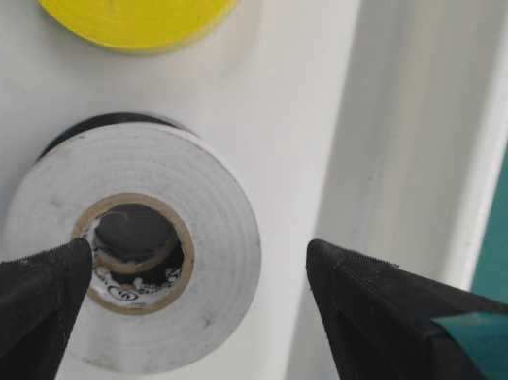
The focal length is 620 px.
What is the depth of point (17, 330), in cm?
11.8
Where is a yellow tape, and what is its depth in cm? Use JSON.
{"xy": [120, 24], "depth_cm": 18.9}
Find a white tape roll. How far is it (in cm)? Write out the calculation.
Location: (165, 302)
Opposite edges: (74, 134), (204, 355)
Span in the image = √((204 - 74)² + (355 - 134)²) = 256 px
Actual span ≈ 7.5 cm
Distance from the camera = focal length × actual span / span in the image = 620 × 7.5 / 256 = 18.2 cm
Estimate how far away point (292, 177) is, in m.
0.214
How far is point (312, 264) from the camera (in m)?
0.159
